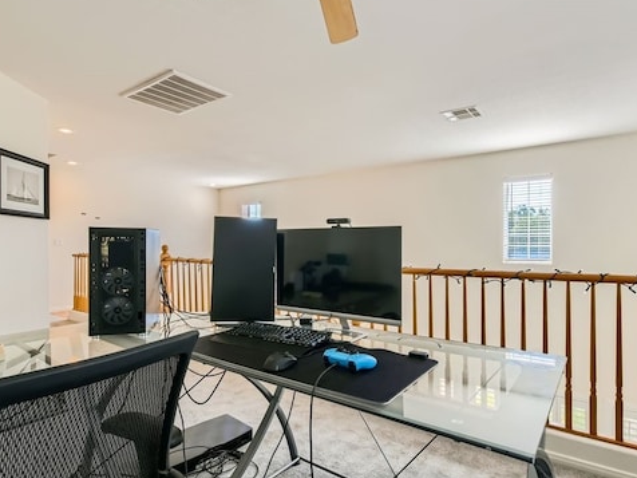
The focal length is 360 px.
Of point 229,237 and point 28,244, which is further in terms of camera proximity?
point 28,244

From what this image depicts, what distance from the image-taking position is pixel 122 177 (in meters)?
6.46

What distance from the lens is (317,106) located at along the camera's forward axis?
3228 mm

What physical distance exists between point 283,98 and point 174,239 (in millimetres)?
5093

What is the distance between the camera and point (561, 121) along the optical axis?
3.45m

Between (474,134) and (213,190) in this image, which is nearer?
(474,134)

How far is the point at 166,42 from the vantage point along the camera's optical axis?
2.26 metres

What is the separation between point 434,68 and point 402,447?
2470mm

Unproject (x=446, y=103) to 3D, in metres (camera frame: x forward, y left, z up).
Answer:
(3.10, -1.10, 1.16)

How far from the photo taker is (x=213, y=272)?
175 centimetres

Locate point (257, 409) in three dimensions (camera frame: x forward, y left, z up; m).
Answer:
(2.64, 0.44, -1.24)

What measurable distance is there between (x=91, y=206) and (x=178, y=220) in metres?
1.54

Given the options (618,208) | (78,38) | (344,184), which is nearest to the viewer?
(78,38)

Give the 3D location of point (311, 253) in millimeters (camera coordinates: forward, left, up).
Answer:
(1704, 31, -71)

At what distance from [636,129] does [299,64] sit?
3.57 meters

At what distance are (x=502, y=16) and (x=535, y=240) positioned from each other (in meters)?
3.25

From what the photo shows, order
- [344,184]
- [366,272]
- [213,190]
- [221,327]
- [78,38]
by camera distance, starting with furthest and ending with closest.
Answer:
[213,190]
[344,184]
[78,38]
[221,327]
[366,272]

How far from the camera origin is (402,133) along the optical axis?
3.93 metres

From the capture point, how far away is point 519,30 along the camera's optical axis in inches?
80.9

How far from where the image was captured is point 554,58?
233 centimetres

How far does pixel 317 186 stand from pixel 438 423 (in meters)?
5.86

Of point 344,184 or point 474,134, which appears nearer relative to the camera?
point 474,134

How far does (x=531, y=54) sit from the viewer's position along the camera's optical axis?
2.30 metres
